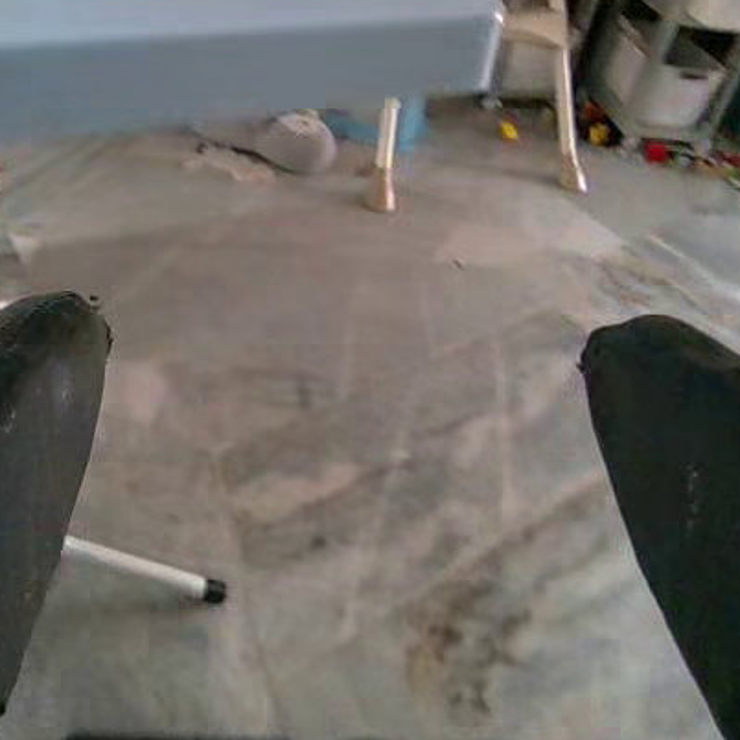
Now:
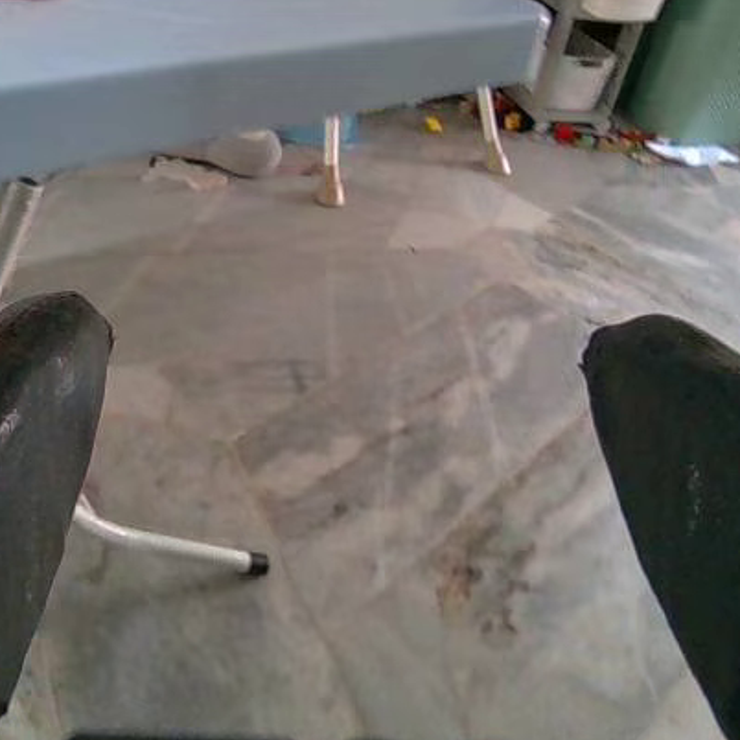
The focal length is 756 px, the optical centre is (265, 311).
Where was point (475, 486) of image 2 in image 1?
[475, 537]
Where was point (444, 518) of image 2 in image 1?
[432, 568]
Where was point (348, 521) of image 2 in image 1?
[325, 557]
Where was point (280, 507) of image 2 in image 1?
[254, 530]
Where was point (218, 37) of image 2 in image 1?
[21, 19]
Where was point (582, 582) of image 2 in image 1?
[577, 664]
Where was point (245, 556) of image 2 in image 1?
[201, 583]
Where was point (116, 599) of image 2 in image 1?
[61, 608]
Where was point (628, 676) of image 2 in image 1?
out of view
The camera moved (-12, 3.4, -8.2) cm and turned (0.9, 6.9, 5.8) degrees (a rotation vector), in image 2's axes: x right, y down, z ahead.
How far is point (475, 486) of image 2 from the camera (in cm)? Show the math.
In image 1: (475, 537)
Lens distortion: small
Without the rotation = (475, 537) rotated by (-0.9, -6.9, -5.8) degrees = (402, 526)
Disparity in x = 402 - 475 = -73 px
Pixels from centre = 402 - 265 = 137 px
Depth = (focal length * move right - pixels from centre * move ahead) / disparity = (756 * (-12) - 137 * (-8.2)) / (-73) = (-9072 - (-1123.4)) / (-73) = -7948.6 / (-73) = 108.9 cm
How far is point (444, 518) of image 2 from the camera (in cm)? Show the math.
In image 1: (432, 568)
Lens distortion: small
Without the rotation = (432, 568) rotated by (-0.9, -6.9, -5.8) degrees = (364, 562)
Disparity in x = 364 - 444 = -80 px
Pixels from centre = 364 - 265 = 99 px
Depth = (focal length * move right - pixels from centre * move ahead) / disparity = (756 * (-12) - 99 * (-8.2)) / (-80) = (-9072 - (-811.8)) / (-80) = -8260.2 / (-80) = 103.3 cm
